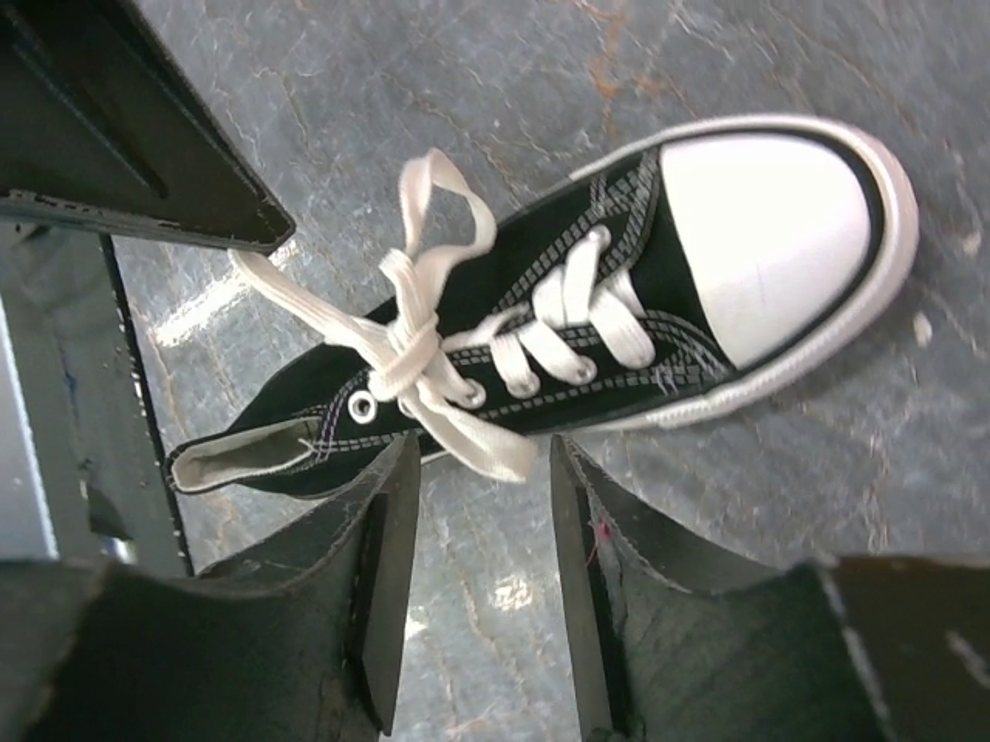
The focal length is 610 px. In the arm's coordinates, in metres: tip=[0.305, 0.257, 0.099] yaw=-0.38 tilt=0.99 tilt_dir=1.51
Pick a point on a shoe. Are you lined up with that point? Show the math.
Shoe: at (703, 263)
Going straight down, the gripper lands at: (529, 448)
Gap right in the picture: about 0.049 m
Gap up in the picture: about 0.050 m
Picture right, in the arm's axes = (cos(yaw), sin(yaw)) = (cos(-0.38), sin(-0.38)) = (0.929, -0.371)
Picture up, in the arm's axes = (-sin(yaw), cos(yaw)) = (0.371, 0.929)
Move = gap right * picture right + gap up * picture up = 0.049 * (0.929, -0.371) + 0.050 * (0.371, 0.929) = (0.064, 0.028) m
Goal = tip + move = (0.305, 0.257) + (0.064, 0.028) = (0.369, 0.285) m
Distance to move = sqrt(0.064^2 + 0.028^2) = 0.070 m
Lined up (within 0.02 m)? 0.070 >= 0.02, so no
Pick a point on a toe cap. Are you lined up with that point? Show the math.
Toe cap: at (768, 207)
Going straight down, the gripper lands at: (529, 448)
Gap right in the picture: about 0.065 m
Gap up in the picture: about 0.064 m
Picture right, in the arm's axes = (cos(yaw), sin(yaw)) = (cos(-0.38), sin(-0.38)) = (0.929, -0.371)
Picture up, in the arm's axes = (-sin(yaw), cos(yaw)) = (0.371, 0.929)
Move = gap right * picture right + gap up * picture up = 0.065 * (0.929, -0.371) + 0.064 * (0.371, 0.929) = (0.084, 0.035) m
Goal = tip + move = (0.305, 0.257) + (0.084, 0.035) = (0.389, 0.292) m
Distance to move = sqrt(0.084^2 + 0.035^2) = 0.091 m
Lined up (within 0.02 m)? 0.091 >= 0.02, so no
